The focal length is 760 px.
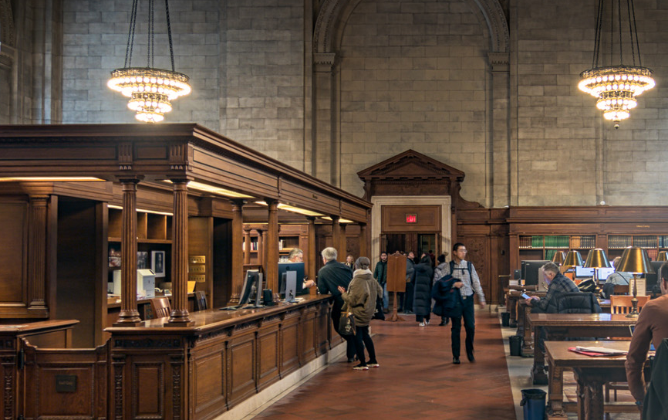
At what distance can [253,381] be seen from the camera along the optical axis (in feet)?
23.1

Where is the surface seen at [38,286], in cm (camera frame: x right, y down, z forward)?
(-264, 71, 734)

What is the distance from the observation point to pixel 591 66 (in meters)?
16.3

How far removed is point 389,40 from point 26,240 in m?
11.9

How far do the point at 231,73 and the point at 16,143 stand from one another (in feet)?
39.4

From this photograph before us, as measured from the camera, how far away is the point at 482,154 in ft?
56.4

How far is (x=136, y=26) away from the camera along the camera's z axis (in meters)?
18.0

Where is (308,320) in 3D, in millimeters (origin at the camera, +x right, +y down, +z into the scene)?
(-269, 1317, 9150)

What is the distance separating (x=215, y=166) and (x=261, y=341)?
185 centimetres

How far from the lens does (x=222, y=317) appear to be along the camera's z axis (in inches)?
260

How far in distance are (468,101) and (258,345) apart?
11.5 meters

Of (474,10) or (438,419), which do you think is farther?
(474,10)

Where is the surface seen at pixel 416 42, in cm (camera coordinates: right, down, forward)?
(195, -390, 1757)

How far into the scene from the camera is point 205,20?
1790 cm

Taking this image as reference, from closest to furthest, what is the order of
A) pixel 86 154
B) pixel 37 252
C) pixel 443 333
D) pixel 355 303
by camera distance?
pixel 86 154 < pixel 37 252 < pixel 355 303 < pixel 443 333

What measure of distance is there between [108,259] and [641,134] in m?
12.5

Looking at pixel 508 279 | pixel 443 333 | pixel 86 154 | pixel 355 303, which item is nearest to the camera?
pixel 86 154

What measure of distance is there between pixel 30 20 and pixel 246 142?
218 inches

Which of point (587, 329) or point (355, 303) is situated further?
point (355, 303)

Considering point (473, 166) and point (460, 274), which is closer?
point (460, 274)

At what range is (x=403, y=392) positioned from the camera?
25.0 feet

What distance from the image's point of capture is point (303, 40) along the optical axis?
17.3m

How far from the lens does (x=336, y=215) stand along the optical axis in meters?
12.4
